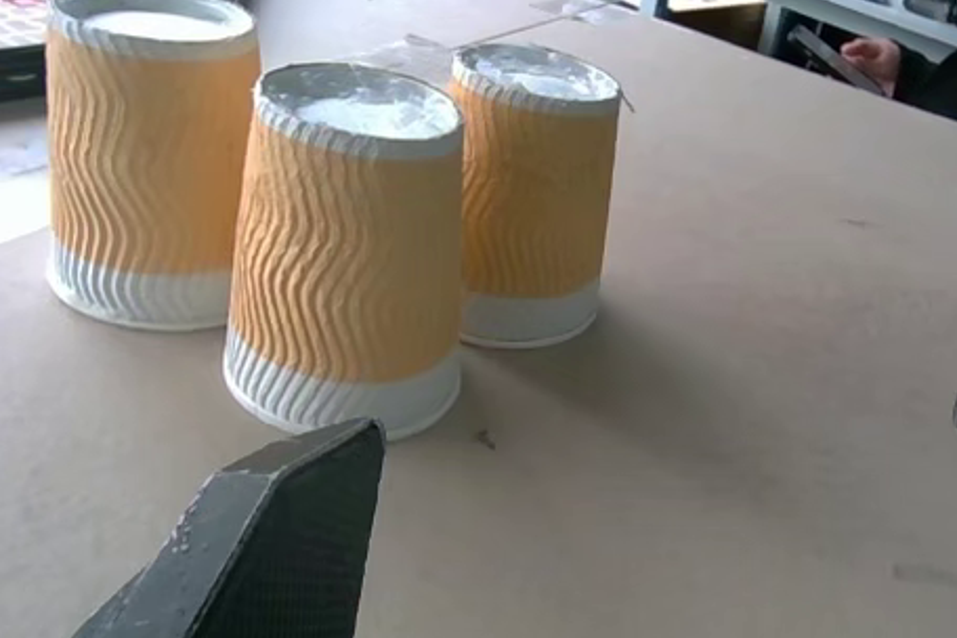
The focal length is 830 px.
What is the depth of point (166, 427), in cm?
21.7
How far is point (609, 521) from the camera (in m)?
0.228
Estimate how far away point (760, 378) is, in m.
0.303
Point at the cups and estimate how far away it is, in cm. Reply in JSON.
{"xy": [343, 242], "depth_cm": 20.4}
